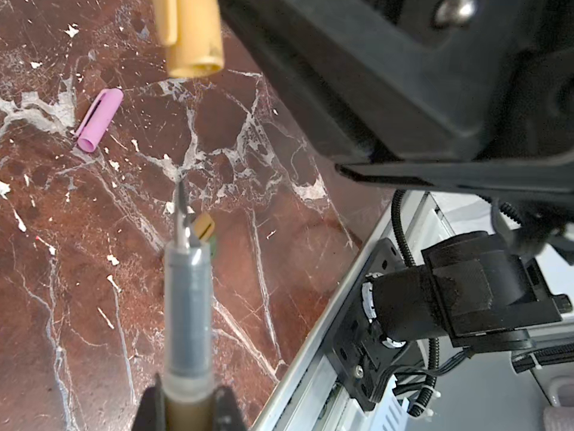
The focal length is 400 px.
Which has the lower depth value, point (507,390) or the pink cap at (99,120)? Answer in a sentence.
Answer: Of point (507,390) and the pink cap at (99,120), the lower depth value goes to the pink cap at (99,120).
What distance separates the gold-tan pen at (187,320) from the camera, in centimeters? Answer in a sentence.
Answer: Along the camera's viewing axis, the gold-tan pen at (187,320) is 8.1 centimeters out.
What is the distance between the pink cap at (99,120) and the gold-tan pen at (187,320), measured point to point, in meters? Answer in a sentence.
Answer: The vector from the pink cap at (99,120) to the gold-tan pen at (187,320) has a length of 0.231 meters.
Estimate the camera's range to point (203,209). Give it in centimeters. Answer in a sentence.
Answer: From the lens, point (203,209) is about 33.2 centimeters away.
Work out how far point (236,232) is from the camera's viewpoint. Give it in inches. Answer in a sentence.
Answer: From where the picture was taken, point (236,232) is about 13.9 inches away.
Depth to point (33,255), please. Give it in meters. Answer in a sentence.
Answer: Point (33,255) has a depth from the camera of 0.213 meters.
